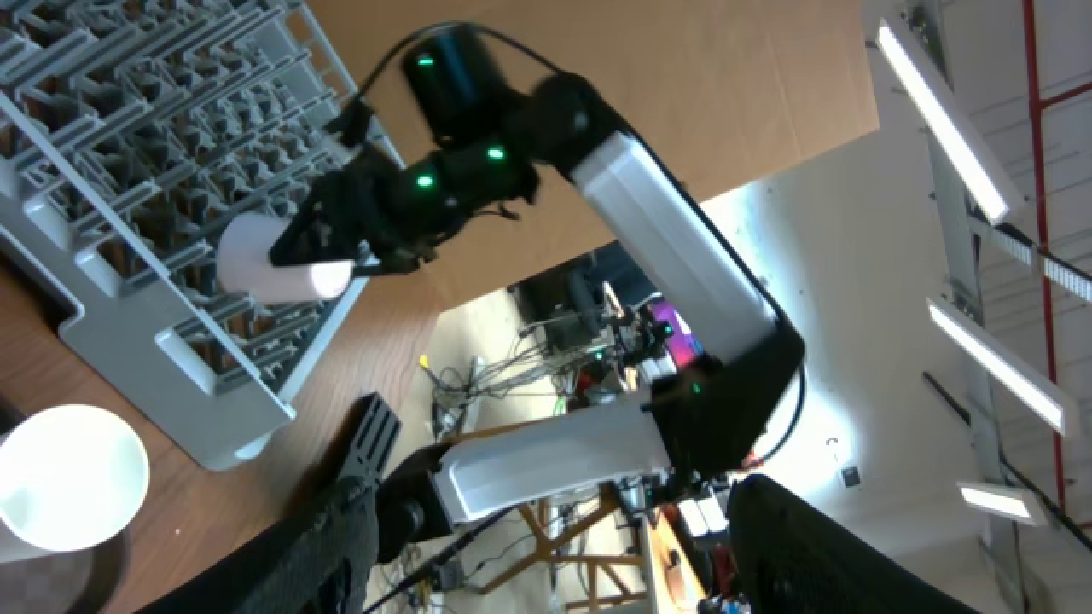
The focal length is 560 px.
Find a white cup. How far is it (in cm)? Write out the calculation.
Position in the image: (74, 457)
Edges: (75, 405), (75, 550)
Apparent size = 550 - 405 = 145 px
True size ≈ 7.6 cm
Depth = focal length * true size / apparent size = 560 * 7.6 / 145 = 29.4 cm
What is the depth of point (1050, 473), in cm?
406.7
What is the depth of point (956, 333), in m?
3.50
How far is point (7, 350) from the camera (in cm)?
36.1
